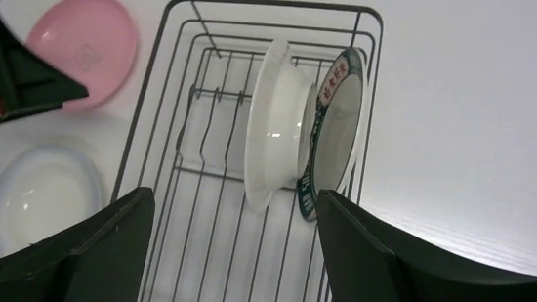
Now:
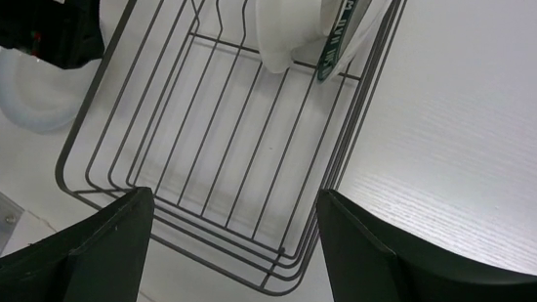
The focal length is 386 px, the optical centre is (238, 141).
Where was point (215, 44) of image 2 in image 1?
[200, 176]
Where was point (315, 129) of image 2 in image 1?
[304, 244]
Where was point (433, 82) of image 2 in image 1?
[395, 189]
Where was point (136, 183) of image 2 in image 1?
out of view
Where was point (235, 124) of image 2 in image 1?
[232, 247]
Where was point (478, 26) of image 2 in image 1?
[422, 137]
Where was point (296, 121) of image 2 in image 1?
[286, 239]
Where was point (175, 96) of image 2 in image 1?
[171, 226]
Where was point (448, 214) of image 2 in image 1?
out of view
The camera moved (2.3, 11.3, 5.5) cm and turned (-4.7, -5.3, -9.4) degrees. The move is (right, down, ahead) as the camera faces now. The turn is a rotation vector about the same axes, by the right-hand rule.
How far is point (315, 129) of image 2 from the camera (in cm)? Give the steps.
Match in image 1: (304, 244)
Lens distortion: small
Corrected for the turn = (304, 244) rotated by (4.7, 5.3, 9.4) degrees = (324, 225)
Parallax in y = 225 - 129 = 96 px
Pixels from centre = 225 - 141 = 84 px
Depth = (focal length * move down - pixels from centre * move ahead) / parallax = (386 * 11.3 - 84 * 5.5) / 96 = (4361.8 - 462) / 96 = 3899.8 / 96 = 40.6 cm
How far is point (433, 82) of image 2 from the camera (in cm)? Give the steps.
Match in image 1: (395, 189)
Lens distortion: small
Corrected for the turn = (395, 189) rotated by (4.7, 5.3, 9.4) degrees = (429, 187)
Parallax in y = 187 - 82 = 105 px
Pixels from centre = 187 - 141 = 46 px
Depth = (focal length * move down - pixels from centre * move ahead) / parallax = (386 * 11.3 - 46 * 5.5) / 105 = (4361.8 - 253) / 105 = 4108.8 / 105 = 39.1 cm
